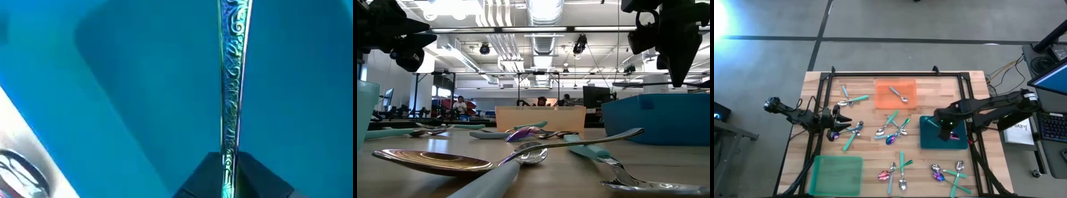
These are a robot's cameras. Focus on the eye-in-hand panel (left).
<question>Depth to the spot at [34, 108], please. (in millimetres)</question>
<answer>roughly 167 millimetres</answer>
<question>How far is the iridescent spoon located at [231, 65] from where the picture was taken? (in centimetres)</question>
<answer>roughly 10 centimetres</answer>
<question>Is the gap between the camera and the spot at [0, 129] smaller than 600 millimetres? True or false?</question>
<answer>true</answer>
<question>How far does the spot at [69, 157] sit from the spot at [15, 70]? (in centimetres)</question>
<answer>roughly 6 centimetres</answer>
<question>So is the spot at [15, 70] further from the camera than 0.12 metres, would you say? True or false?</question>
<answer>true</answer>
